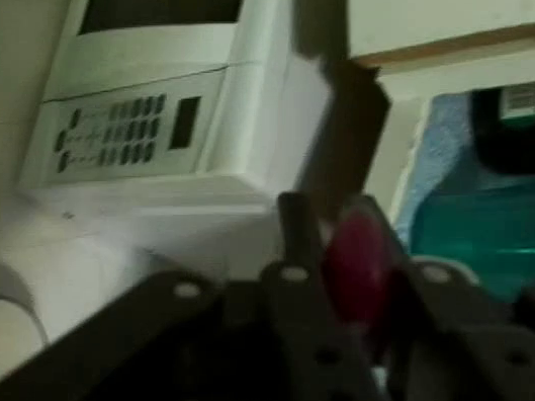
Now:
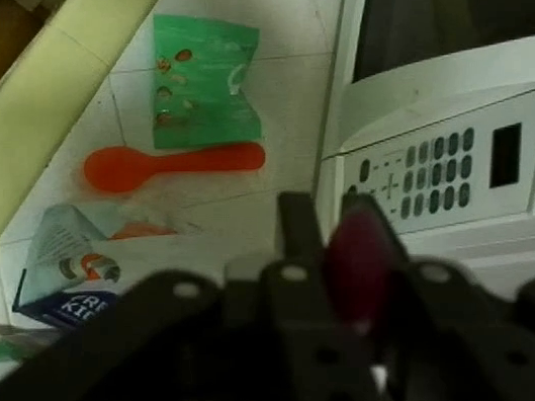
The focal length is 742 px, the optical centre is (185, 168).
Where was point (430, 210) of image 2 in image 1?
[120, 162]
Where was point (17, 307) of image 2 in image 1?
out of view
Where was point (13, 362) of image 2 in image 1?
out of view
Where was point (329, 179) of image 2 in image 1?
[44, 122]
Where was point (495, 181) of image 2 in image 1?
[173, 144]
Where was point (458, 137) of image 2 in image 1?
[153, 100]
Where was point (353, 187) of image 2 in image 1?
[63, 132]
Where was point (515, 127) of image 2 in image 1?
[196, 99]
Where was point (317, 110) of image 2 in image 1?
[44, 56]
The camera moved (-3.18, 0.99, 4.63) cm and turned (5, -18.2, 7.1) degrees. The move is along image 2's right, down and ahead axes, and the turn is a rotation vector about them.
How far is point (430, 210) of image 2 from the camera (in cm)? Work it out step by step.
In image 1: (120, 162)
Lens distortion: small
Without the rotation = (120, 162) rotated by (-5, 18.2, -7.1) degrees = (363, 221)
Disparity in x = 363 - 430 = -67 px
Pixels from centre = 363 - 185 = 178 px
Depth = (focal length · move right - pixels from centre · move ahead) / disparity = (742 · (-3.18) - 178 · 4.63) / (-67) = (-2359.56 - 824.14) / (-67) = -3183.7 / (-67) = 47.5 cm
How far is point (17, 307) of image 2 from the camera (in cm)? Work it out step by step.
In image 1: out of view, so can't triangulate
Depth by eye ≈ 47.0 cm
